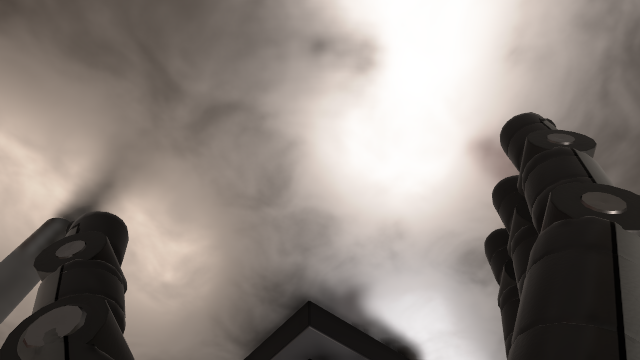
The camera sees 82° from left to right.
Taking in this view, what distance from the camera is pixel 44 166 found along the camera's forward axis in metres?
0.265

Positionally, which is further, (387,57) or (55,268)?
(387,57)

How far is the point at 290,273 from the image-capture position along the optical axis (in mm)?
319

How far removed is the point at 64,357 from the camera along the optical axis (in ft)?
0.241

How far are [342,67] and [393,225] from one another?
0.133 meters

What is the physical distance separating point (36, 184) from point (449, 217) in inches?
12.44

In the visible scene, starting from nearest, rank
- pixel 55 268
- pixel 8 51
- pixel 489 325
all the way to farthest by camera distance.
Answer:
pixel 55 268 < pixel 8 51 < pixel 489 325

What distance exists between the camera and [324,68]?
0.239 metres

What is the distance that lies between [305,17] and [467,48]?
4.15 inches

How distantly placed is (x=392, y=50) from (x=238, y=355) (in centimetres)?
31.5

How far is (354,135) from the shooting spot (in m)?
0.262

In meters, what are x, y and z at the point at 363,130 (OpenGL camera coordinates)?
(0.031, 0.035, -0.260)

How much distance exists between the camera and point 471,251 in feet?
1.030

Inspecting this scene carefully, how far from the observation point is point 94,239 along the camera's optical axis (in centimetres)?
11.4

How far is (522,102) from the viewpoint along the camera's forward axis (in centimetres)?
25.4

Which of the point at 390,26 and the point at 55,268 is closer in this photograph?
the point at 55,268

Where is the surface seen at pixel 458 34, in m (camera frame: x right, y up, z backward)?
(0.088, 0.092, -0.232)

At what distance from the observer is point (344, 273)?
321 mm

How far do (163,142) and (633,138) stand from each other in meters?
0.341

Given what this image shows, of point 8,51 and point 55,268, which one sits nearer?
point 55,268

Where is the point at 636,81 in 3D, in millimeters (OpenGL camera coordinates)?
(216, 67, -250)

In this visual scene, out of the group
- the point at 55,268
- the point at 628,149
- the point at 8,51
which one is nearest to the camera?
the point at 55,268

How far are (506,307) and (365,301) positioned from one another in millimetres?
236
